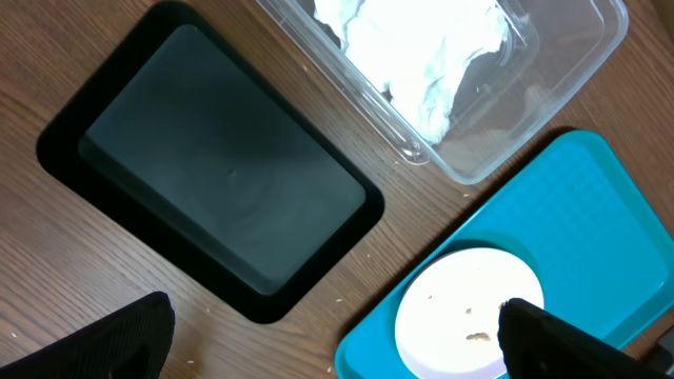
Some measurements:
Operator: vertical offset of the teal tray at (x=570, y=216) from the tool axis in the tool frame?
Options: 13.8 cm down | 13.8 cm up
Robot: 13.8 cm down
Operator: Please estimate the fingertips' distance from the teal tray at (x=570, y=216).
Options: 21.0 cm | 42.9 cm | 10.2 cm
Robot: 42.9 cm
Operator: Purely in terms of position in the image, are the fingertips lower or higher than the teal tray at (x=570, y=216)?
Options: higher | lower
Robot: lower
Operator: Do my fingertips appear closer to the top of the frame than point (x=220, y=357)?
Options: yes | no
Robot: yes
